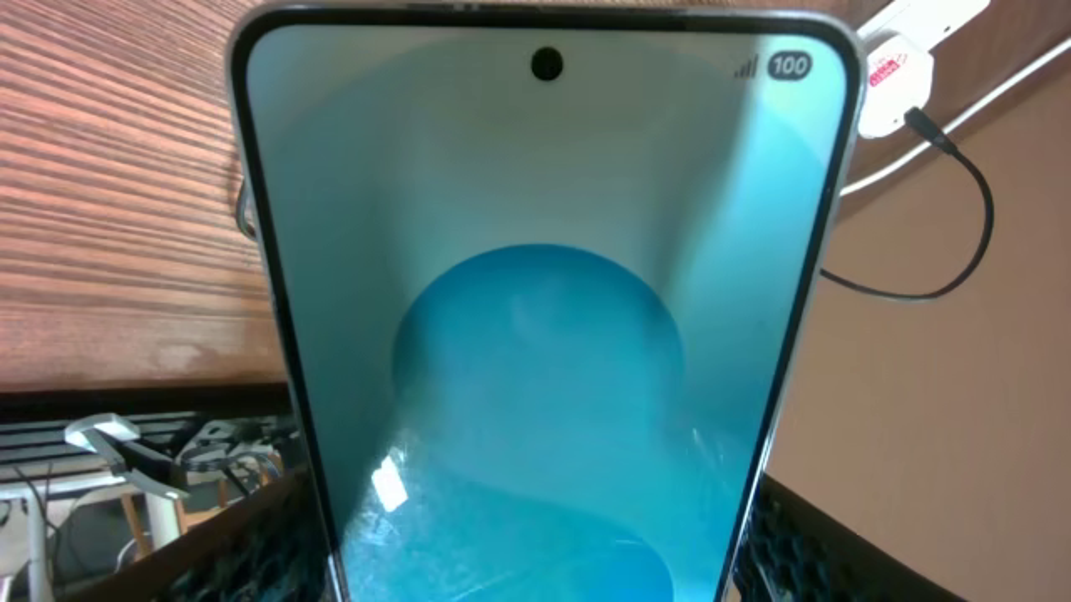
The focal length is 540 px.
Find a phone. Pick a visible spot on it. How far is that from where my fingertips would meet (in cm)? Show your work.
Where the fingertips would meet: at (531, 494), depth ≈ 9.5 cm
Phone: at (544, 174), depth ≈ 6.3 cm
Ahead = object depth - fingertip depth = 6.3 - 9.5 = -3.2 cm
Right of the fingertips ≈ 0.2 cm
Down from the fingertips ≈ -4.8 cm
Total distance = √(ahead² + right² + down²) = √((-3.2)² + 0.2² + (-4.8)²) = 5.8 cm
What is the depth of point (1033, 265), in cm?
60.4
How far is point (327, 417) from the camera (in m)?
0.076
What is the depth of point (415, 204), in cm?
6.4
